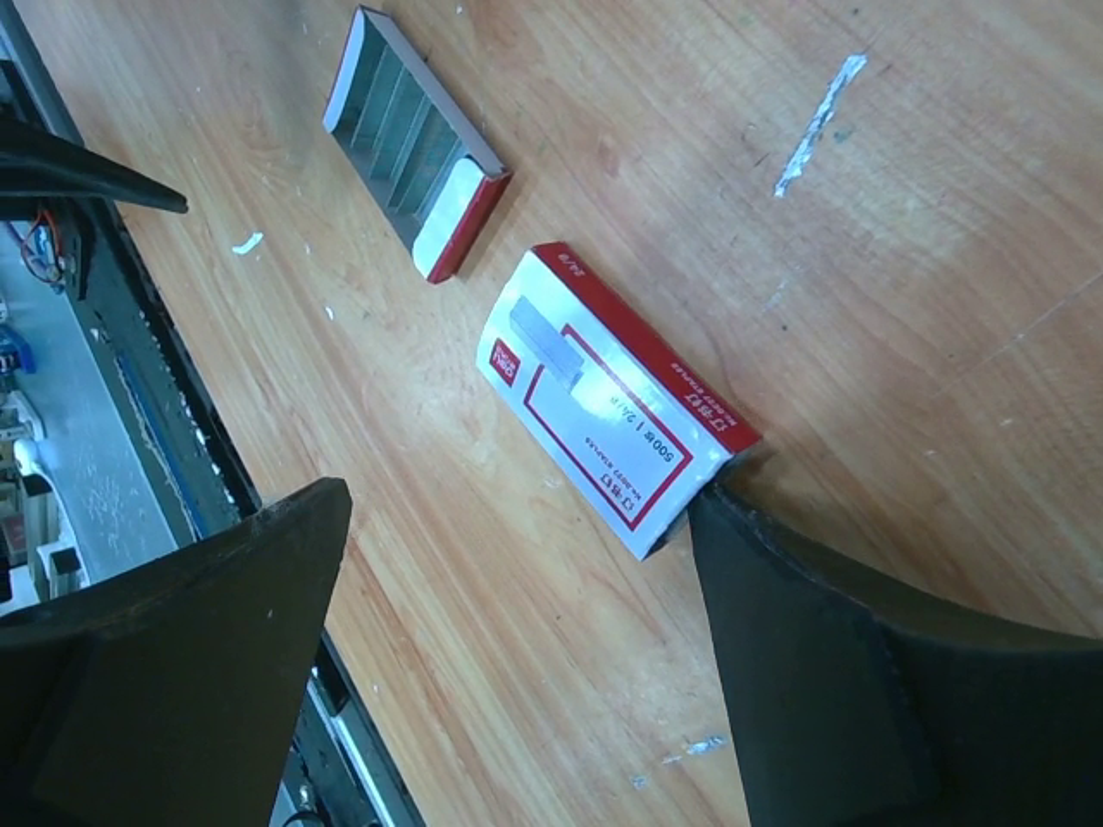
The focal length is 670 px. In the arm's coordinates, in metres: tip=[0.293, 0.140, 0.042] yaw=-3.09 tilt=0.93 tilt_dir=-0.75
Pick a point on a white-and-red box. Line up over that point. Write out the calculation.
White-and-red box: pixel (612, 405)
Going straight down, the gripper lands at: (572, 475)
Offset right in the image ≈ 0.011 m
Offset up in the image ≈ 0.019 m
Image right, in the arm's axes = (cos(yaw), sin(yaw)) = (cos(-3.09), sin(-3.09)) = (-0.999, -0.052)
Image up, in the arm's axes = (-sin(yaw), cos(yaw)) = (0.052, -0.999)
Move = offset right · image right + offset up · image up = 0.011 · (-0.999, -0.052) + 0.019 · (0.052, -0.999) = (-0.010, -0.020) m
Goal = tip + move = (0.293, 0.140) + (-0.010, -0.020) = (0.283, 0.120) m
Distance to move = √((-0.010)² + (-0.020)²) = 0.022 m
Lined up before the move (within 0.02 m)? 0.022 ≥ 0.02, so no
